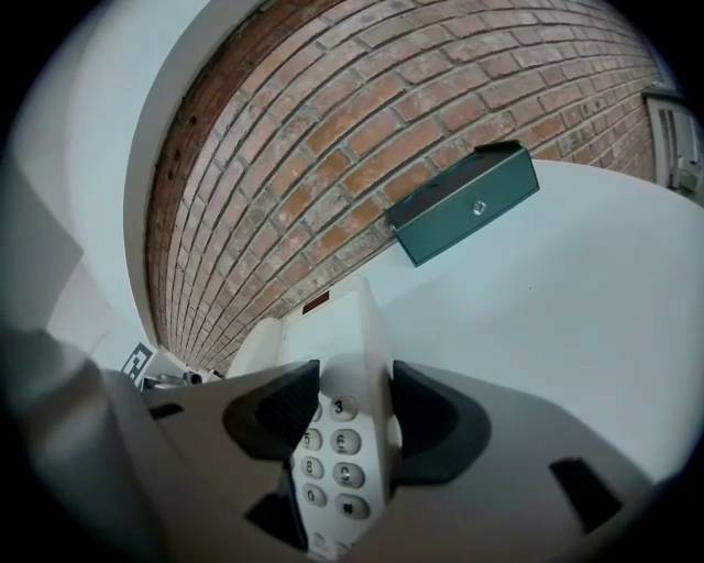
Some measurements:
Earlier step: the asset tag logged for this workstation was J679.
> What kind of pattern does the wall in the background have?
Rows of bricks with mortar lines
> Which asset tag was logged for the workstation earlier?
J679
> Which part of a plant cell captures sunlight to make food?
The chloroplast
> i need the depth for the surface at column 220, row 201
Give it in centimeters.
Approximately 36.0cm.
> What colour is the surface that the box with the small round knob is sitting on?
The surface is white.
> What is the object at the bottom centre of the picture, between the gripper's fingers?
A telephone with a number keypad
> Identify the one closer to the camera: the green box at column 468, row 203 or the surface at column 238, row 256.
The green box at column 468, row 203.
